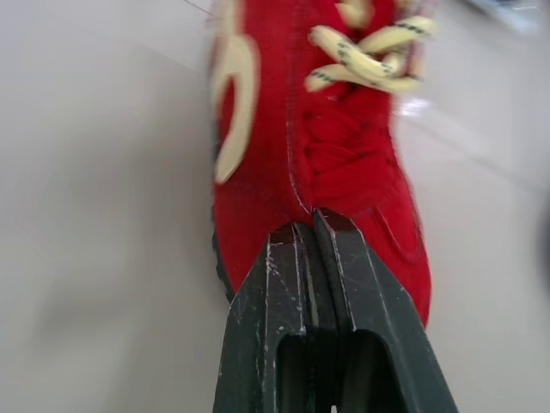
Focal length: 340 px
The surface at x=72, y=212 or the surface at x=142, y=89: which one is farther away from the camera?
The surface at x=142, y=89
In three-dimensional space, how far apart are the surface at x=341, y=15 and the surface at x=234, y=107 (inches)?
Approximately 1.8 inches
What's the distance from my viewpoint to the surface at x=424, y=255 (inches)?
Approximately 4.5 inches
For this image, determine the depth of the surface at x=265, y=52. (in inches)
Approximately 4.1 inches
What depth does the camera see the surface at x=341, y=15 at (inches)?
Approximately 4.2 inches
